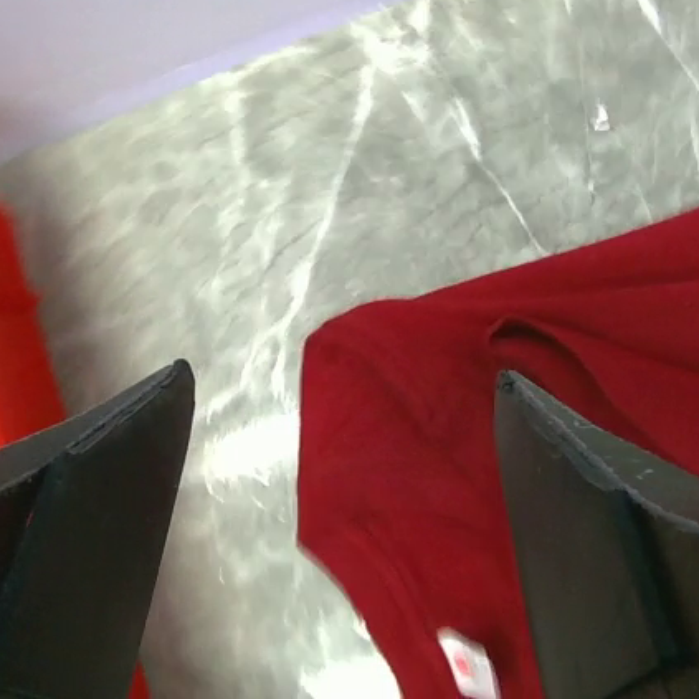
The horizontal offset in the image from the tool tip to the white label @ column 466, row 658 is 1.9 in right.
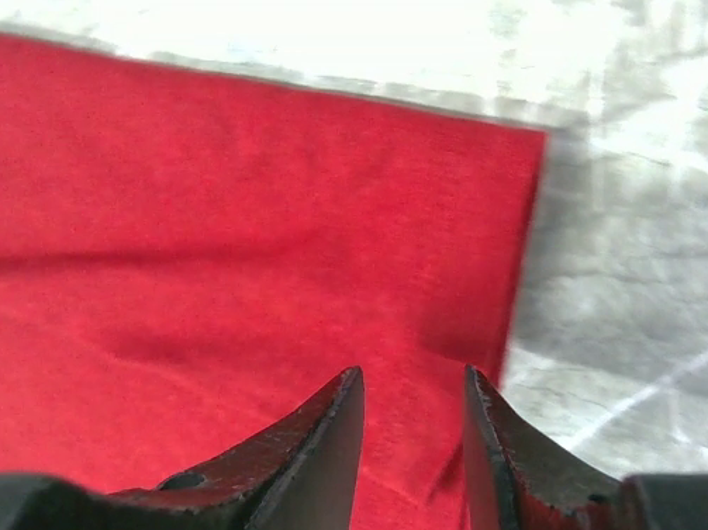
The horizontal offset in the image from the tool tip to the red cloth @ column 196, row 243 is 2.8 in left.
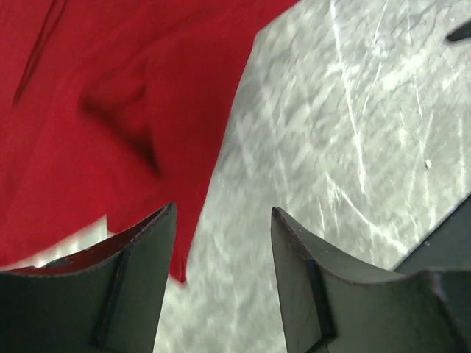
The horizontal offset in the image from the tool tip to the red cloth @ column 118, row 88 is 2.7 in left.
